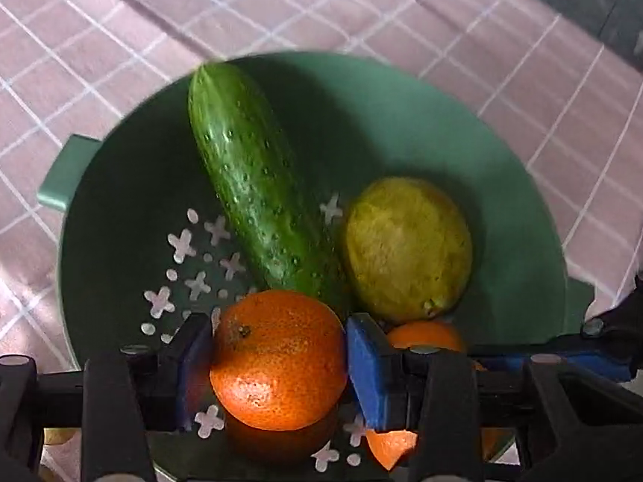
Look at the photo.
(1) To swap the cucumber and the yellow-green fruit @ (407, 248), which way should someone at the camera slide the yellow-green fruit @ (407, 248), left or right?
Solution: Left
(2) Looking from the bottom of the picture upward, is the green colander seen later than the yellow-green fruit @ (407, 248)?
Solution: Yes
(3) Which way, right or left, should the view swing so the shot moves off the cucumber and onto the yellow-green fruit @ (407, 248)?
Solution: Right
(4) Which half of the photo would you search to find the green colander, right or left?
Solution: Right
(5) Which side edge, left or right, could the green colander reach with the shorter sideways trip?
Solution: Right
